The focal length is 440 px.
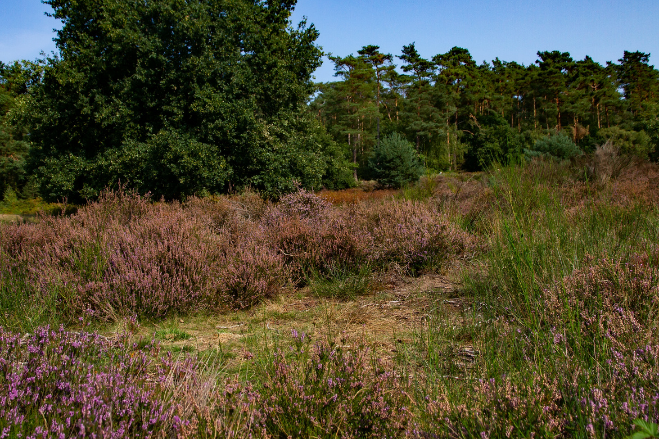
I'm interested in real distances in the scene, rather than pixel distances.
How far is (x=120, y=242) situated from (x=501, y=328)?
3612 mm

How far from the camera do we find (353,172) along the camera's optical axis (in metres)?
42.3

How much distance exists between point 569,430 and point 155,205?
719 centimetres

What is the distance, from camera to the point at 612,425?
147cm

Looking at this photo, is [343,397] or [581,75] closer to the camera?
[343,397]

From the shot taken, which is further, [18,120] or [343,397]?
[18,120]

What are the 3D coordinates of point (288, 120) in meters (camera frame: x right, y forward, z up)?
(-1.50, 15.65, 3.57)

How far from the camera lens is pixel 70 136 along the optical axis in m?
15.3

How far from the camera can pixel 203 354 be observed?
284 cm

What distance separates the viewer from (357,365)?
84.6 inches

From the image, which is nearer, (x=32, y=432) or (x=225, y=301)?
(x=32, y=432)

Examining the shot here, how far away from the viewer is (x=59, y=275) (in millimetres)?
3614

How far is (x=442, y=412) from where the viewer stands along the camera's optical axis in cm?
177

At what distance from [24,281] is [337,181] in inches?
1002

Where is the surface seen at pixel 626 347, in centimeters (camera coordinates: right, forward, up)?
(130, 210, -56)

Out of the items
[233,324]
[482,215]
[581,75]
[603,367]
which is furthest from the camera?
[581,75]

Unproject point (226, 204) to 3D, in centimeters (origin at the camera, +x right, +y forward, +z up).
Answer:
(-196, 818, 28)

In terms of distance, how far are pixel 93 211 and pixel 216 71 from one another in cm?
932

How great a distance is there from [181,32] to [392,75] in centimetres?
3738

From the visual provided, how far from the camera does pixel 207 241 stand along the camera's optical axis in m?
4.69

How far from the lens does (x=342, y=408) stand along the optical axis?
1910 millimetres

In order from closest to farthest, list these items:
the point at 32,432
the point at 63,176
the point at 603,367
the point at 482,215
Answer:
the point at 32,432, the point at 603,367, the point at 482,215, the point at 63,176

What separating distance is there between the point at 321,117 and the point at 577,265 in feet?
160
